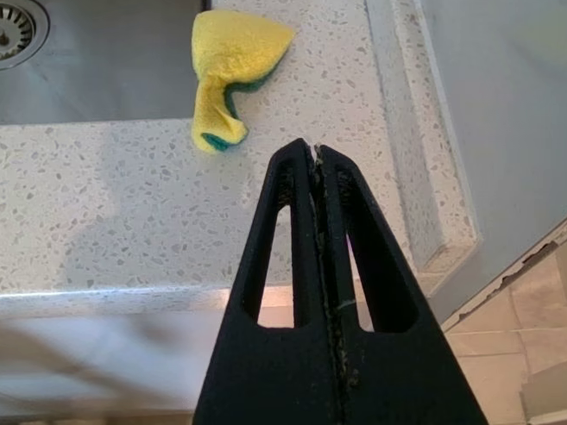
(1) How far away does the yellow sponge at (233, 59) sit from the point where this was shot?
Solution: Approximately 33.4 cm.
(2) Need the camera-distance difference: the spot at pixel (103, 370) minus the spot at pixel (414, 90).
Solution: The gap is 12.9 cm.
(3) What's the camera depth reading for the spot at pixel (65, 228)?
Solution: 30.3 cm, roughly.
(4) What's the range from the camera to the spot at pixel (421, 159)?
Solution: It's 31.0 cm away.
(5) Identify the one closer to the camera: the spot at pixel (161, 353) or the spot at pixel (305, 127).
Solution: the spot at pixel (305, 127)
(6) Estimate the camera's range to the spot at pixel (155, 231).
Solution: 30.3 cm.
